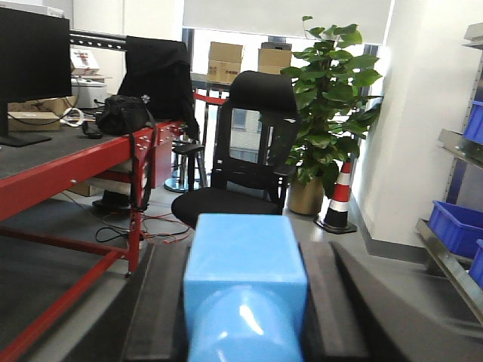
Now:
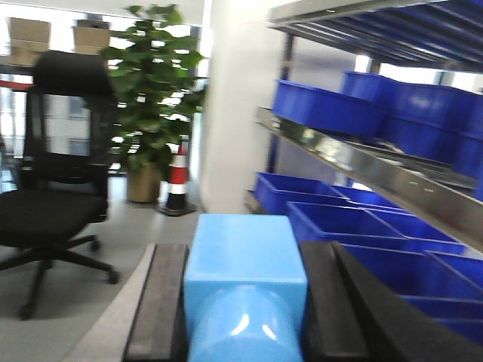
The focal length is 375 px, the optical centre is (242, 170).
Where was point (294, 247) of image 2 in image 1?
on the gripper
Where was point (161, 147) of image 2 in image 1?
[328, 163]
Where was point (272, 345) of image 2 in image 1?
moved
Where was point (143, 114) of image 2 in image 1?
[312, 130]
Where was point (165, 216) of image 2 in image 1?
[324, 231]
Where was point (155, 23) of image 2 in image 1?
[335, 44]
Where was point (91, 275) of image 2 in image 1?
hidden
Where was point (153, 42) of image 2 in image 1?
[332, 62]
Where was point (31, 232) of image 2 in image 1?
hidden
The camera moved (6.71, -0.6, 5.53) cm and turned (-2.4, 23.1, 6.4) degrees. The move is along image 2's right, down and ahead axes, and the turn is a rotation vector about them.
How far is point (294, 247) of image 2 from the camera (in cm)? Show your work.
Same point in image 1: it moves with the camera, so can't triangulate
Depth by eye ≈ 10.3 cm
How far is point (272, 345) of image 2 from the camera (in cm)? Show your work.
Same point in image 1: it moved, so can't triangulate
Depth by eye ≈ 7.7 cm
